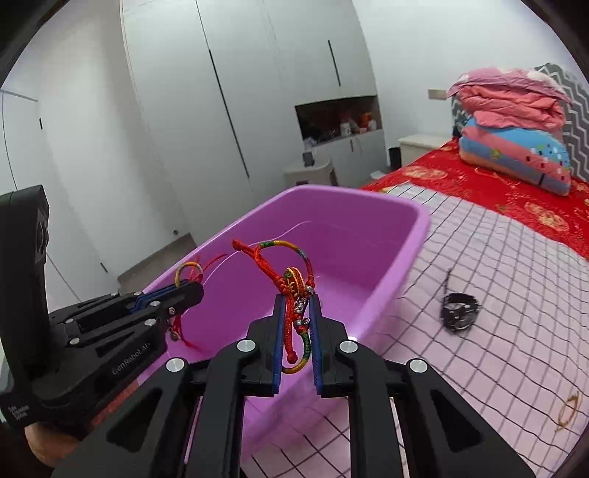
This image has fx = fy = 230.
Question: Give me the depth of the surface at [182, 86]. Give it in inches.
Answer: 38.1 in from the camera.

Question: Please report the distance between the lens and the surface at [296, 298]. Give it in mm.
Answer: Roughly 122 mm.

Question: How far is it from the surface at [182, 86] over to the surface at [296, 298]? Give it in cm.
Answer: About 149.1 cm apart.

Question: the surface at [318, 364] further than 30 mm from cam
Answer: Yes.

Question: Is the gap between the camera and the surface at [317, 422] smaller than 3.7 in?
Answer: No.

